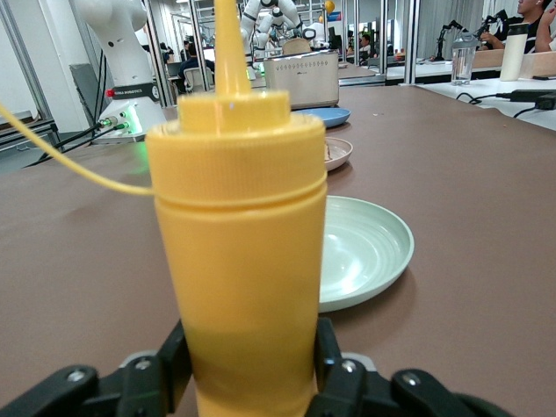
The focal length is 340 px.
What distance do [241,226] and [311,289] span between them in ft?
0.119

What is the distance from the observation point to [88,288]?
1.099ft

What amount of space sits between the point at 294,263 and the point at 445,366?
179 millimetres

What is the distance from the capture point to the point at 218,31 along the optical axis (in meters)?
0.087

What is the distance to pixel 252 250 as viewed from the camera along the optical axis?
0.087 metres

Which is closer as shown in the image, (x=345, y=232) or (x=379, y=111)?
(x=345, y=232)

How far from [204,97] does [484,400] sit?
0.696ft

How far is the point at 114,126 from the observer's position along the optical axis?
0.998 metres

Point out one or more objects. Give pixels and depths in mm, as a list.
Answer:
- upright yellow squeeze bottle (239,226): 84 mm

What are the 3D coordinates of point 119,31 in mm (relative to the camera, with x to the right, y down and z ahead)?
(-430, -483, 921)

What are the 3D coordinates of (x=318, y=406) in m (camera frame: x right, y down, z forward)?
(0.011, 0.052, 0.088)

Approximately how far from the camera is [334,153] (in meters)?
0.635

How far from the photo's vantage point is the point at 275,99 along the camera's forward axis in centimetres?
8.5

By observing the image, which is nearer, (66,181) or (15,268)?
(15,268)

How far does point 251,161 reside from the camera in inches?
3.12

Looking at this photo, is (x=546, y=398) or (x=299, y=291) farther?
(x=546, y=398)

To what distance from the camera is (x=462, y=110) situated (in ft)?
3.062

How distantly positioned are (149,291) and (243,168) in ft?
0.918
